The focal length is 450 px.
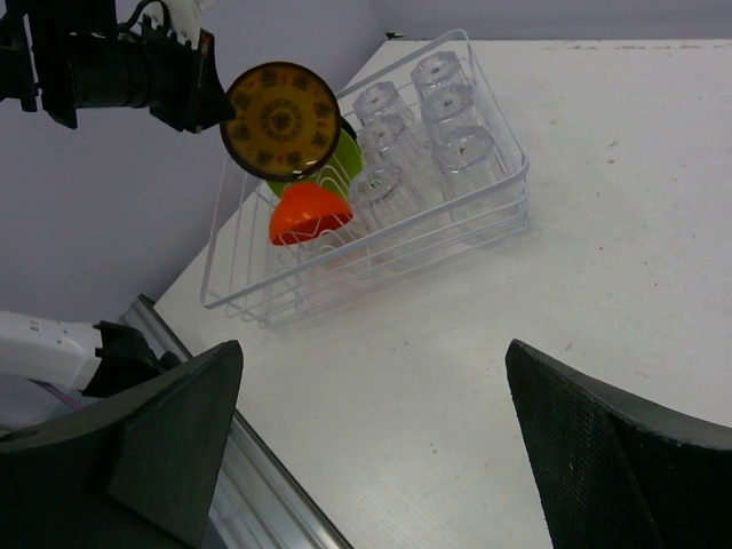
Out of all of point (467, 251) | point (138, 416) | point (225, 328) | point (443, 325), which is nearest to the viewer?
point (138, 416)

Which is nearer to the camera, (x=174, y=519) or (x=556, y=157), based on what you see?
(x=174, y=519)

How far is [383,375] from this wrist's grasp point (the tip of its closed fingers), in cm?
35.6

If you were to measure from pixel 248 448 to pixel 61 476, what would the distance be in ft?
1.640

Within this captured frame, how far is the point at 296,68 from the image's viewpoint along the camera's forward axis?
524 millimetres

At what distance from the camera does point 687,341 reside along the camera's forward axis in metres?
0.373

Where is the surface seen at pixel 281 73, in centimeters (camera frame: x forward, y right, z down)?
(52.4, -10.9, -24.4)

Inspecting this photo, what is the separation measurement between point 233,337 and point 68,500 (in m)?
0.601

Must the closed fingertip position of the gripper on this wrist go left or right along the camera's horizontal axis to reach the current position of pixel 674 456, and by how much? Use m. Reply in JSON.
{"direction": "right", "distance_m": 0.045}

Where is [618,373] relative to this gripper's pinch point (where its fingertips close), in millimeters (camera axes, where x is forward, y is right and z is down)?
(236, 211, 61)

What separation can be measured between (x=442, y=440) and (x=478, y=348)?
9.9 cm

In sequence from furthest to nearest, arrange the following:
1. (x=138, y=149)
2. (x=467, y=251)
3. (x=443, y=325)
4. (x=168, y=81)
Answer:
1. (x=138, y=149)
2. (x=467, y=251)
3. (x=443, y=325)
4. (x=168, y=81)

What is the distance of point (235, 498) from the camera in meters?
0.496

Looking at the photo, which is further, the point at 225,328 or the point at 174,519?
the point at 225,328

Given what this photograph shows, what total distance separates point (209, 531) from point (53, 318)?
1.602 ft

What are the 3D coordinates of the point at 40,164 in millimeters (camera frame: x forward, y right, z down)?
(651, -490, -172)

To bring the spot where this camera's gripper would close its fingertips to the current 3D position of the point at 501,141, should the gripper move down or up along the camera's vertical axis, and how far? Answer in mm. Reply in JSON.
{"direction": "up", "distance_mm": 161}

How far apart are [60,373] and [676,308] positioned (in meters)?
0.605

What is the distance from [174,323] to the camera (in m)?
0.732

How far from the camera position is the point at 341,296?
58.5cm

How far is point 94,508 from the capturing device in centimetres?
7.2

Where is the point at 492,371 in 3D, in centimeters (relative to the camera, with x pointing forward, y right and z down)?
(43.9, 11.5, 8.7)

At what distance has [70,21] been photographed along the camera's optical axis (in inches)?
13.38

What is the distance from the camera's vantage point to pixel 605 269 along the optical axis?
1.441 ft

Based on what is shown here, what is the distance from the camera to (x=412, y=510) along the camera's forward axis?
0.405 metres

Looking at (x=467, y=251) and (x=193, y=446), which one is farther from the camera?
(x=467, y=251)

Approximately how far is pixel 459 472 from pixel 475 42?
0.681 meters
